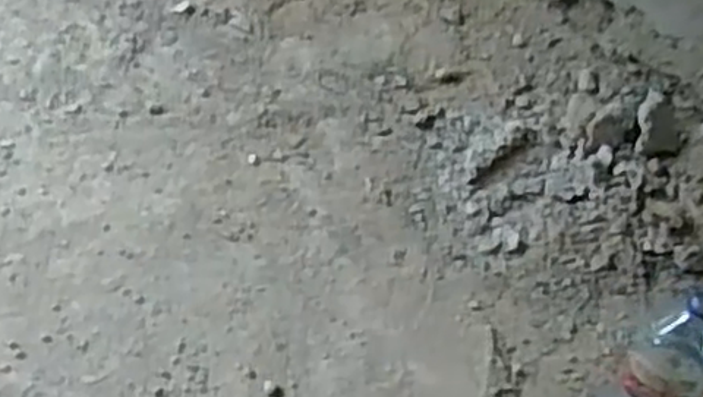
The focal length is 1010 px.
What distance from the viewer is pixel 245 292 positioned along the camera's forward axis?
1326 mm

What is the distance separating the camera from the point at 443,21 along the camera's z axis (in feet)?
5.47

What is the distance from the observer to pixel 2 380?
1.23 m

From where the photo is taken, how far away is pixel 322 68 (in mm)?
1564

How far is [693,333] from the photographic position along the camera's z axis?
1.07 metres

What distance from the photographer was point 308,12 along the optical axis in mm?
1668

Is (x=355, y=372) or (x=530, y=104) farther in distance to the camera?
(x=530, y=104)

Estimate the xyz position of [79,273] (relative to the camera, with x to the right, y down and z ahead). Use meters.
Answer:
(-0.359, 0.099, 1.333)

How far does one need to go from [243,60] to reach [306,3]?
0.541 ft

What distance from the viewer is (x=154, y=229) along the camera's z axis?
1386mm

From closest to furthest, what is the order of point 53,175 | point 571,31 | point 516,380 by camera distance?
point 516,380 → point 53,175 → point 571,31

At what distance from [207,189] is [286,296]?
215 millimetres

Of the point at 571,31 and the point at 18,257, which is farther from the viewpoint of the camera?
the point at 571,31

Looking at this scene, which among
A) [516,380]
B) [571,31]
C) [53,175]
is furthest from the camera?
[571,31]

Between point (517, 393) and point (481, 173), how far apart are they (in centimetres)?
35.0

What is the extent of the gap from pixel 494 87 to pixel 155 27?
0.55m

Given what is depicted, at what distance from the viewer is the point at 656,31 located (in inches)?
57.43

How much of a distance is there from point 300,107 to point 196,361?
44.3 cm

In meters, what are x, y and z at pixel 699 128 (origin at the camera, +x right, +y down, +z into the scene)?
(0.511, -0.103, 1.488)

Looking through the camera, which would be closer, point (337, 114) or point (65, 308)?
point (65, 308)

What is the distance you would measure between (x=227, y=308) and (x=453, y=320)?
294mm

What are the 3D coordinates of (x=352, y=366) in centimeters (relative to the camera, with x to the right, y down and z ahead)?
(0.1, 21.3, 127.1)

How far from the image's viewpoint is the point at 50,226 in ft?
4.54
